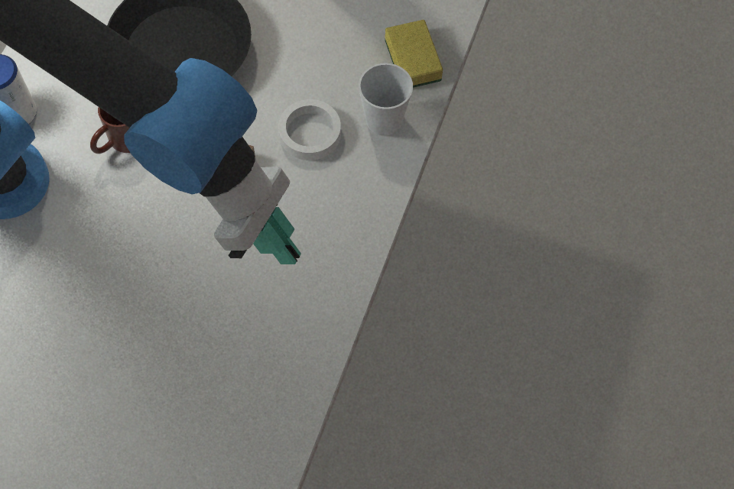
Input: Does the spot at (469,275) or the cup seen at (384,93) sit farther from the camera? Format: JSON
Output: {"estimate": "spot at (469,275)"}
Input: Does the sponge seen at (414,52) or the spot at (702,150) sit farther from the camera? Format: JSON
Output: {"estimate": "spot at (702,150)"}
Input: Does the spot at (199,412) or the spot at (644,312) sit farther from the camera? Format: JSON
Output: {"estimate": "spot at (644,312)"}
